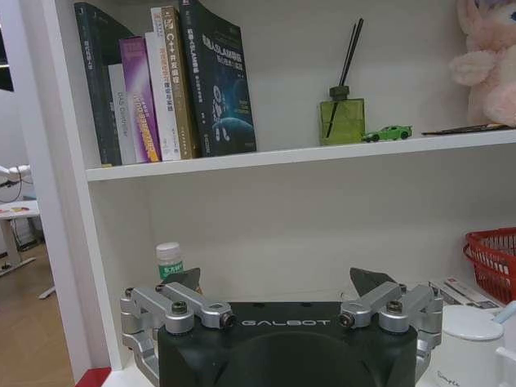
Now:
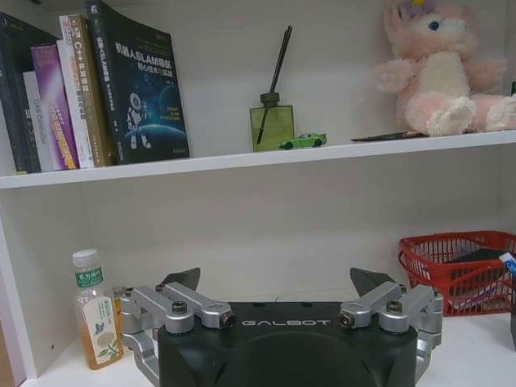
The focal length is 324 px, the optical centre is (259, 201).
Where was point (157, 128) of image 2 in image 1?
[233, 121]
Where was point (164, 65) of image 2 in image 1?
[236, 58]
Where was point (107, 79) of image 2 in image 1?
[196, 71]
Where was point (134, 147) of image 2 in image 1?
[218, 139]
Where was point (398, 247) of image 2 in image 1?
[463, 241]
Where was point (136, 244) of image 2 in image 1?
[199, 239]
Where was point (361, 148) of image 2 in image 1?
[458, 139]
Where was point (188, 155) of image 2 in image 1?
[255, 149]
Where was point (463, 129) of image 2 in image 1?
out of view
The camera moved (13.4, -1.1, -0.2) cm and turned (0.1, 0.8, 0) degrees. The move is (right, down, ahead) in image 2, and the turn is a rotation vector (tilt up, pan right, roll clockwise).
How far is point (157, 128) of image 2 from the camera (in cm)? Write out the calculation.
Same point in image 1: (233, 121)
Lens distortion: small
Corrected for the turn = (233, 121) rotated by (-0.1, -0.8, 0) degrees = (228, 122)
Disparity in x = 228 - 157 = 71 px
Pixels from centre = 228 - 259 = -31 px
Depth = (focal length × move right - pixels from centre × move ahead) / disparity = (324 × 13.4 - (-31) × (-0.2)) / 71 = (4341.6 - 6.2) / 71 = 4335.4 / 71 = 61.1 cm
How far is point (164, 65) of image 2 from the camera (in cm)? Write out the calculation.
Same point in image 1: (236, 58)
Lens distortion: small
Corrected for the turn = (236, 58) rotated by (-0.1, -0.8, 0) degrees = (231, 59)
Disparity in x = 231 - 164 = 67 px
Pixels from centre = 231 - 259 = -28 px
Depth = (focal length × move right - pixels from centre × move ahead) / disparity = (324 × 13.4 - (-28) × (-0.2)) / 67 = (4341.6 - 5.6) / 67 = 4336 / 67 = 64.7 cm
